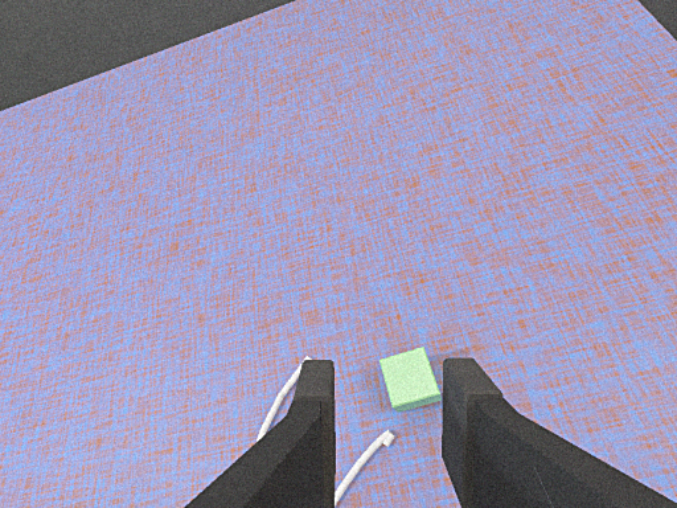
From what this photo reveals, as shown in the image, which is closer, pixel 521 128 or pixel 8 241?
pixel 521 128

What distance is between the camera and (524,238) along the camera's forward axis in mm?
311

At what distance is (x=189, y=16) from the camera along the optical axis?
198.7cm

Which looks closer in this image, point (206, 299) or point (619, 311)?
point (619, 311)

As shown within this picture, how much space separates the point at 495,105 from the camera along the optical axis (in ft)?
1.233

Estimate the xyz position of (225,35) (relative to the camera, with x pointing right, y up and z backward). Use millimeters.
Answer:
(-152, 294, -542)

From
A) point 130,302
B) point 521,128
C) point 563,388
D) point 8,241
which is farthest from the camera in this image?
point 8,241

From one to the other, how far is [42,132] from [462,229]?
56.5 centimetres

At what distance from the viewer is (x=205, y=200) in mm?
415

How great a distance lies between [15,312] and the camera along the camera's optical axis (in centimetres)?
41.1

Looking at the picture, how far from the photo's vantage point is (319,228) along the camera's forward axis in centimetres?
36.4

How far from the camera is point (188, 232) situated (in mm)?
401

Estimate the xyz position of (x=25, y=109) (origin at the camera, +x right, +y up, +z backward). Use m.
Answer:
(-0.454, 0.210, -0.587)

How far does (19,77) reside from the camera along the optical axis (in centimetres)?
215.0

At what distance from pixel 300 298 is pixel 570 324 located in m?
0.200

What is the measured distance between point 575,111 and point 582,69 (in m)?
0.052

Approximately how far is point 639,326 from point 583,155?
0.471ft

